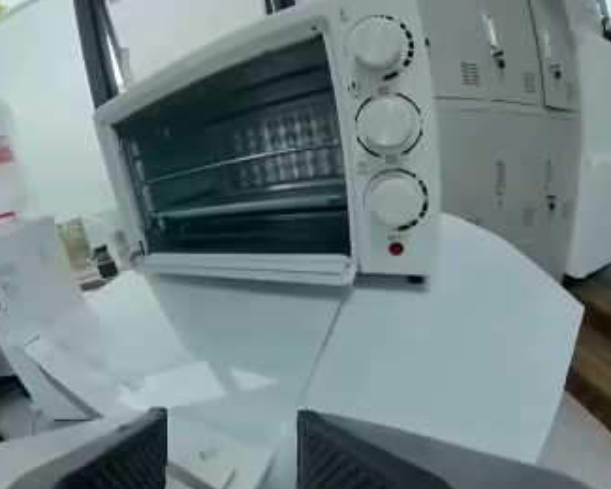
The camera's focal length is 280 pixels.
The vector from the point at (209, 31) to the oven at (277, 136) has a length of 116.6 cm.
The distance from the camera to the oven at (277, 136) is 51.3 cm.
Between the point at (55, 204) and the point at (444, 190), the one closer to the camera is the point at (444, 190).
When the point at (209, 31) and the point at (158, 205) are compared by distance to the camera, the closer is the point at (158, 205).
